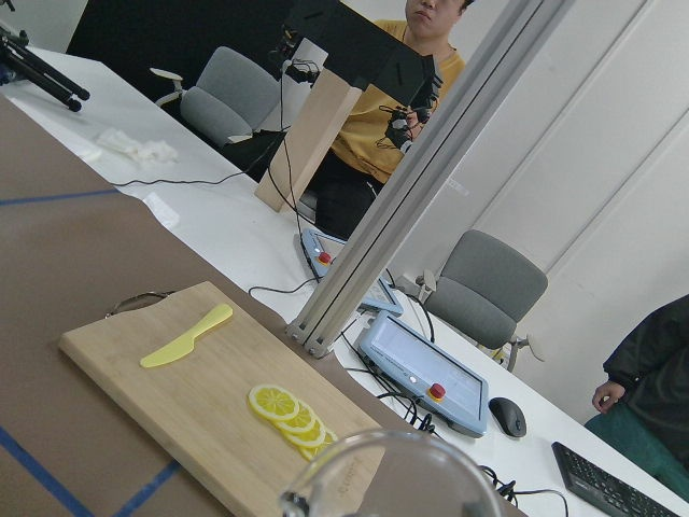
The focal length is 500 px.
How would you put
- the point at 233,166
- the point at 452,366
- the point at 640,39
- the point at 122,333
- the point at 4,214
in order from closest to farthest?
the point at 122,333
the point at 4,214
the point at 452,366
the point at 233,166
the point at 640,39

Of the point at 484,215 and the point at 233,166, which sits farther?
the point at 484,215

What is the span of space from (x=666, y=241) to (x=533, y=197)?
61.1 centimetres

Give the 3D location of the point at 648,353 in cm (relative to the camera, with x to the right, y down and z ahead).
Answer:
(96.2, 30.8, 157.8)

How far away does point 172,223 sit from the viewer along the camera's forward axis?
1014mm

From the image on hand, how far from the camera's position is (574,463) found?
3.531 feet

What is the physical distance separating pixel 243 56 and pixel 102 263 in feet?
6.78

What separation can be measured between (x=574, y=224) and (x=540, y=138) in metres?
0.43

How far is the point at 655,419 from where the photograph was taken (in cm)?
148.9

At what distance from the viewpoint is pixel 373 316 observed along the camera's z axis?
3.878ft

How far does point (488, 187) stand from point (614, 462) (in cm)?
146.9

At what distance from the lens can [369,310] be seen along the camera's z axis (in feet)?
3.87

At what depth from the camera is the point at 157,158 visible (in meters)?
1.24

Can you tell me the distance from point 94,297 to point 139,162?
681 mm

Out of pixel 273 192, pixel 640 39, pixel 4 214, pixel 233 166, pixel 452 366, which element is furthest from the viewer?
pixel 640 39

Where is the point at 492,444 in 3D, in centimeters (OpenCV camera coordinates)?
(29.3, 37.5, 99.4)

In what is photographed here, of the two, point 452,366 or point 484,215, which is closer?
point 452,366

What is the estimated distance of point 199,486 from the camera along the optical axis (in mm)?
457

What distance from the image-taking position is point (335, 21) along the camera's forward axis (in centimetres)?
123.6

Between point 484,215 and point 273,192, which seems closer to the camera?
point 273,192

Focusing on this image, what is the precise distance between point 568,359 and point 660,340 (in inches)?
37.68

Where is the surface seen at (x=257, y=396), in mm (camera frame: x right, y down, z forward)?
(-99, 158, 560)

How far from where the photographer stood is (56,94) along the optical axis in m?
1.15
